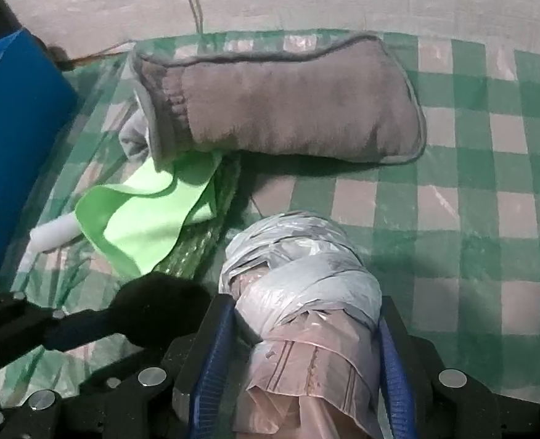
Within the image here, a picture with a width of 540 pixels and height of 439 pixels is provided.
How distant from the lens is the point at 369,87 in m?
0.25

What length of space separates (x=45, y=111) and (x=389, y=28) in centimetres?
70.9

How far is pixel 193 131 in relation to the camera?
22.7cm

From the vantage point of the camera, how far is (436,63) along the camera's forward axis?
0.28 meters

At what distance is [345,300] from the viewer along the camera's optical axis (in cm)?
10.5

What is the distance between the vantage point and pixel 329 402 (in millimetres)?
79

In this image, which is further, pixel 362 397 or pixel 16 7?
pixel 16 7

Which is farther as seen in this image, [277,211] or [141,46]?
[141,46]

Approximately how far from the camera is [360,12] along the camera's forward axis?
722 millimetres

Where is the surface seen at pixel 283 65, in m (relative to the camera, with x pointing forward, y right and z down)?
(0.253, 0.008, -0.108)

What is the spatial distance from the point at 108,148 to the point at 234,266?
0.25 meters

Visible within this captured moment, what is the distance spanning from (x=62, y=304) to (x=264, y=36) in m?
0.29

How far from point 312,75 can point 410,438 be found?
9.02 inches

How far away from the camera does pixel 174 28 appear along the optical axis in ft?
2.97

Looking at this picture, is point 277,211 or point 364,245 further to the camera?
point 277,211

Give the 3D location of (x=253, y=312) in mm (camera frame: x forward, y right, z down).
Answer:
(113, -5, 28)

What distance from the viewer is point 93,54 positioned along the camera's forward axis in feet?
3.50
